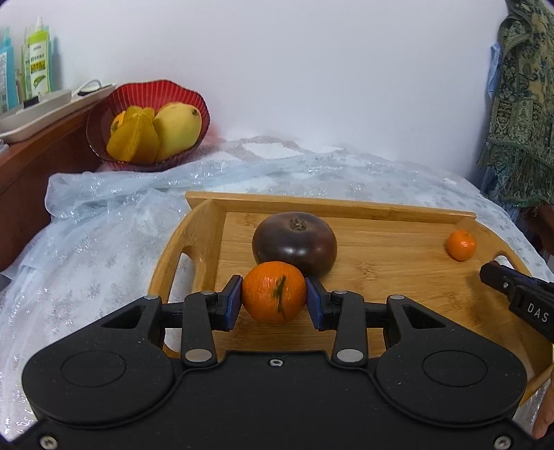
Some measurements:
**Work out how far the dark purple fruit at pixel [294, 240] is from the wooden tray at pixel [346, 203]. In inches, please.**
5 in

**Is the tangerine at pixel [273, 294] in front of the dark purple fruit at pixel [294, 240], as seen from the camera? Yes or no?**
yes

**Estimate depth: the spot at [468, 108]. In inches, please.**
19 in

**Find out if the wooden tray at pixel [346, 203] is farther than 27 in from the camera
Yes or no?**
no

**what is distance of the spot at [324, 174] to the camera
In inches, please.**
15 in

**Which is the more faraway one, the spot at [430, 175] or the spot at [220, 235]?**
the spot at [430, 175]

**please estimate depth for the spot at [449, 68]
In inches, please.**
17 in

**Please tell me the depth of the spot at [106, 117] as seen from the camera. In inches, please.**
14 in

